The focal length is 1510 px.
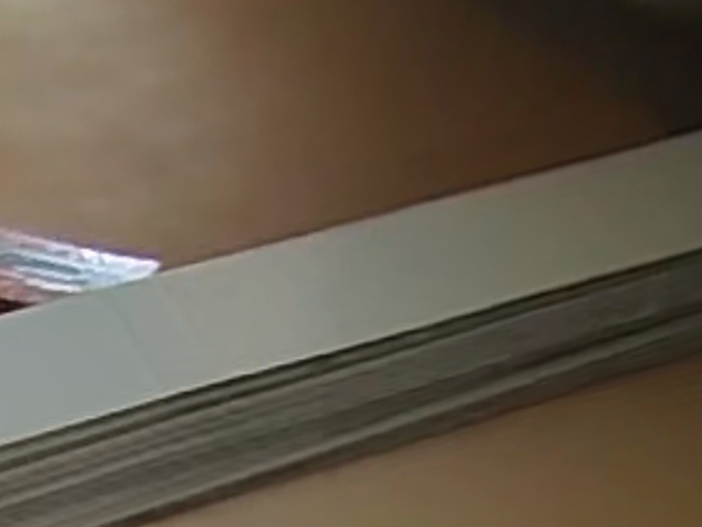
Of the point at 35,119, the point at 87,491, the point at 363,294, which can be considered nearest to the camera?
the point at 87,491

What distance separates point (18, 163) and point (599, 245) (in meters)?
0.481

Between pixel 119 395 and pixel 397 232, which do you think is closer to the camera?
pixel 119 395

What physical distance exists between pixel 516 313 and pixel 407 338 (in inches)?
2.70

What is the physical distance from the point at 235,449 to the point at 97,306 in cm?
12.4

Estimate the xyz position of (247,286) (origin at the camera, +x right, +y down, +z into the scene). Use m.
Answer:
(-0.058, 0.013, 0.846)

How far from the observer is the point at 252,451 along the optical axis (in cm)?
79.4

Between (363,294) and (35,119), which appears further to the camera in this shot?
(35,119)

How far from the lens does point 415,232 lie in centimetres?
88.3

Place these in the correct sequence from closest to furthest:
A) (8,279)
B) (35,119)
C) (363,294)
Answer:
(363,294) < (8,279) < (35,119)

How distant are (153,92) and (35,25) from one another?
5.66 inches

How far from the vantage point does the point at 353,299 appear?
0.834 m

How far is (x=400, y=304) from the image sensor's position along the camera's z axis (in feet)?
2.739

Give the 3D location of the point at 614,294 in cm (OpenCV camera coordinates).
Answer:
(14.8, 1.8, 88.3)

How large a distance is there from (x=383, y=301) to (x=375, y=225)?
6.7 centimetres

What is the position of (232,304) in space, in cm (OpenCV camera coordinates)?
(-6.5, 2.2, 83.1)

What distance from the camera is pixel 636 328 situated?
2.941ft

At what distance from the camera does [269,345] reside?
2.633 feet

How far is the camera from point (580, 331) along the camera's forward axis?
0.878 m

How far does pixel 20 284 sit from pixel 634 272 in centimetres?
36.6

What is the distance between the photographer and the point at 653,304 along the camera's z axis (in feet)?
2.959

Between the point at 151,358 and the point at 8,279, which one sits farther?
the point at 8,279

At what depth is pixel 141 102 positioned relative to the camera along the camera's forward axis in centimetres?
126.6
